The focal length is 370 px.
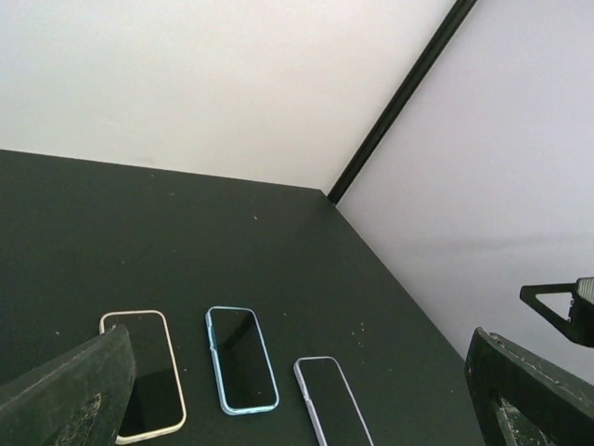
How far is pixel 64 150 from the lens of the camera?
62.4 cm

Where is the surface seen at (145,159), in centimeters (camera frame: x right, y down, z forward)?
(-30.2, -13.1, 71.7)

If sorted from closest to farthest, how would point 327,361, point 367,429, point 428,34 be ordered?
point 367,429 < point 327,361 < point 428,34

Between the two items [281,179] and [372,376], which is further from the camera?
[281,179]

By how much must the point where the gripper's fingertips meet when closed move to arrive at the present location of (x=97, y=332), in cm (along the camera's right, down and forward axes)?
(-23.5, 9.1, 32.7)

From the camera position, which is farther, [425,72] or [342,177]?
[342,177]

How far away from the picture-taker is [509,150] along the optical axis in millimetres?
761

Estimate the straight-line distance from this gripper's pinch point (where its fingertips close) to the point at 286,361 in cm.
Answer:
46.0

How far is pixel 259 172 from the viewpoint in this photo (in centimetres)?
90.2

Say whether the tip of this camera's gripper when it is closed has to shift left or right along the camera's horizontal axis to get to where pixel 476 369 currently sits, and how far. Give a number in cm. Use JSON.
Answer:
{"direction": "right", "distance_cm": 4.4}

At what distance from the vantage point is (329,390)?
509 millimetres

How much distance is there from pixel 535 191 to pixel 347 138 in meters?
0.458

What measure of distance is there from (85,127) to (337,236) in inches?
22.39

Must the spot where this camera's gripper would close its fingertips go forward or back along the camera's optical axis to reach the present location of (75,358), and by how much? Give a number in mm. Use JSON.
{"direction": "back", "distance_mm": 22}

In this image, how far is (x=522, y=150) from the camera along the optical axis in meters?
0.741

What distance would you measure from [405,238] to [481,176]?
0.235 m

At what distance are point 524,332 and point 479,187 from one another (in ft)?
1.032

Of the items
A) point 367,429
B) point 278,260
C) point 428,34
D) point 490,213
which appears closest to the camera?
point 367,429

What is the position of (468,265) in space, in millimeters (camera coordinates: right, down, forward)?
(384, 89, 819)

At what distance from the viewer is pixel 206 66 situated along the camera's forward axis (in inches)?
25.54

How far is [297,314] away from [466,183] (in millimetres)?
502

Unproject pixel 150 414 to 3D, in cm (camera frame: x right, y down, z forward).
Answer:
(-15.3, 19.6, 37.5)

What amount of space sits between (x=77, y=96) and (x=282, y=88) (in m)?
0.379

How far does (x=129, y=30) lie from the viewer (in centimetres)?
54.9

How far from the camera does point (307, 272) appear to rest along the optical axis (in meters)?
0.716

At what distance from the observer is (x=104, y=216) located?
1.852 ft

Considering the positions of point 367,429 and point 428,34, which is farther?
point 428,34
